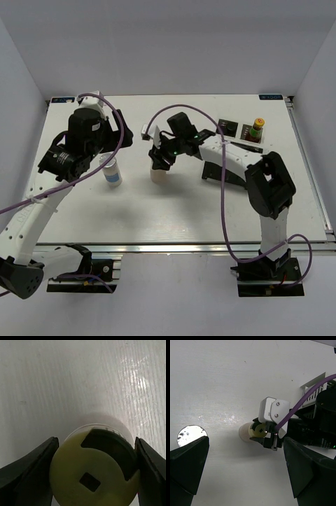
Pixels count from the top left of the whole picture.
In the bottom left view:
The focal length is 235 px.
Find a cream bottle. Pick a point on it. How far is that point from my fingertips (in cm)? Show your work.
Where the fingertips would meet: pixel (97, 443), depth ≈ 14.9 cm
Cream bottle: pixel (95, 488), depth ≈ 11.2 cm
Ahead = object depth - fingertip depth = 11.2 - 14.9 = -3.7 cm
Right of the fingertips ≈ 0.1 cm
Down from the fingertips ≈ 1.8 cm
Total distance = √(ahead² + right² + down²) = √((-3.7)² + 0.1² + 1.8²) = 4.1 cm
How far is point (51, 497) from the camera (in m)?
0.125
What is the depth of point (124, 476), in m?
0.112
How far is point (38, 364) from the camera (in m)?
0.223
